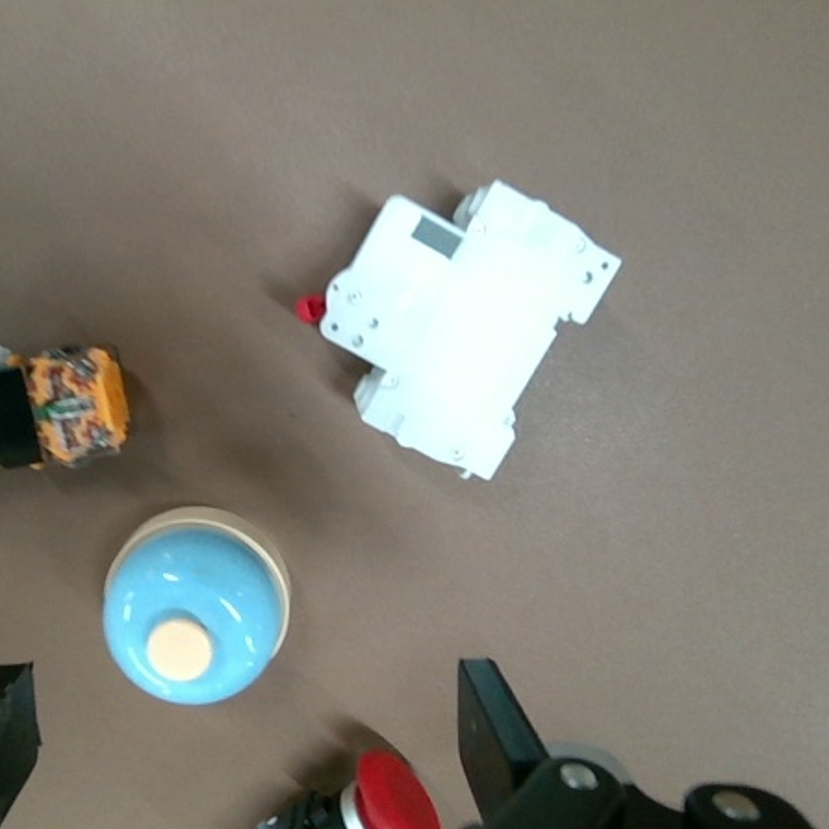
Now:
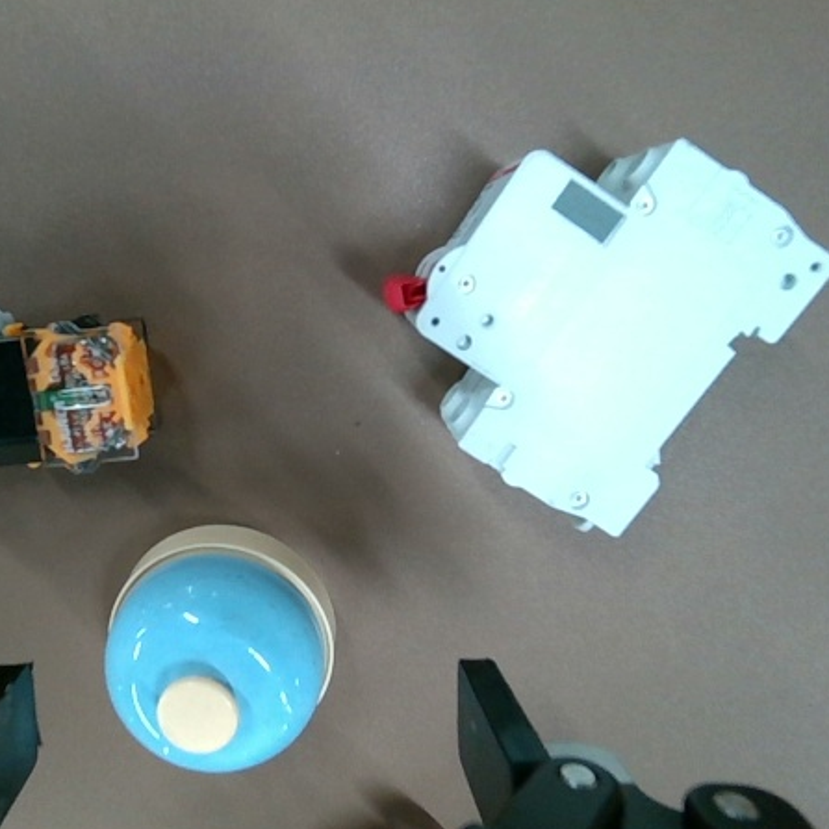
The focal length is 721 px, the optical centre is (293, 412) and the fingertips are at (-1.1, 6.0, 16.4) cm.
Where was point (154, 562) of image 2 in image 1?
[138, 539]
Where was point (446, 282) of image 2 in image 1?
[339, 297]
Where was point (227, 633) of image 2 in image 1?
[200, 584]
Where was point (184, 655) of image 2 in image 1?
[166, 604]
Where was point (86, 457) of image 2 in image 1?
[78, 454]
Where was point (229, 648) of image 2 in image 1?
[201, 596]
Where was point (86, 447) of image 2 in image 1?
[77, 447]
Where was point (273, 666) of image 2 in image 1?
[239, 611]
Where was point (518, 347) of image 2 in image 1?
[398, 341]
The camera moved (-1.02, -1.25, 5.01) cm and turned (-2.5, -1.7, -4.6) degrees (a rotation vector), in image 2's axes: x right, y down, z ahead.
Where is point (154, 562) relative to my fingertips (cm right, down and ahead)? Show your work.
In image 1: (138, 539)
Lens distortion: small
Without the rotation = (138, 539) rotated by (2.5, 1.7, 4.6) degrees = (153, 494)
Shift in y = 494 - 562 = -68 px
Pixels from centre = 494 - 412 = 82 px
Depth = (focal length × move down - pixels from centre × move ahead) / shift = (721 × (-1.25) - 82 × 5.01) / (-68) = (-901.25 - 410.82) / (-68) = -1312.07 / (-68) = 19.3 cm
Right of the camera = (x - centre x) × depth / focal length = (154 - 293) × 19.3 / 721 = -3.7 cm
Down from the camera = (y - centre y) × depth / focal length = (562 - 412) × 19.3 / 721 = 4.0 cm
Offset = (right, down, depth) - fingertips = (-3.7, 4.0, 19.3) - (-1.1, 6.0, 16.4) = (-2.6, -2.0, 2.9) cm
If I closed now, would that point be between the fingertips? no
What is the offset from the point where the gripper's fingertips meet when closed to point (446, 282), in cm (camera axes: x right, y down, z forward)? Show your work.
In image 1: (339, 297)
Lens distortion: small
Without the rotation = (339, 297) rotated by (2.5, 1.7, 4.6) degrees = (371, 269)
Shift in x = 371 - 446 = -75 px
Pixels from centre = 371 - 293 = 78 px
Depth = (focal length × move right - pixels from centre × move ahead) / shift = (721 × (-1.02) - 78 × 5.01) / (-75) = (-735.42 - 390.78) / (-75) = -1126.2 / (-75) = 15.0 cm
Right of the camera = (x - centre x) × depth / focal length = (446 - 293) × 15.0 / 721 = 3.2 cm
Down from the camera = (y - centre y) × depth / focal length = (282 - 412) × 15.0 / 721 = -2.7 cm
Offset = (right, down, depth) - fingertips = (3.2, -2.7, 15.0) - (-1.1, 6.0, 16.4) = (4.3, -8.7, -1.4) cm
If I closed now, would that point be between the fingertips? no
